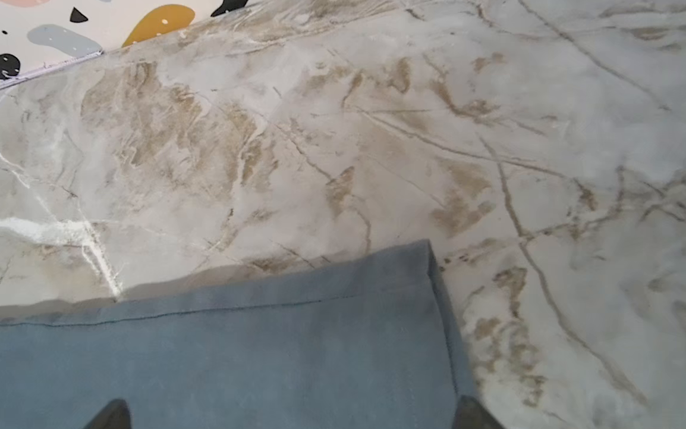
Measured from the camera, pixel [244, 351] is 16.9 centimetres away.
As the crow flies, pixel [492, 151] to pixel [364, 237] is 6.2 centimetres.
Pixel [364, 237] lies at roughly 17.3 centimetres from the camera.
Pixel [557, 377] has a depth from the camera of 14.9 centimetres.
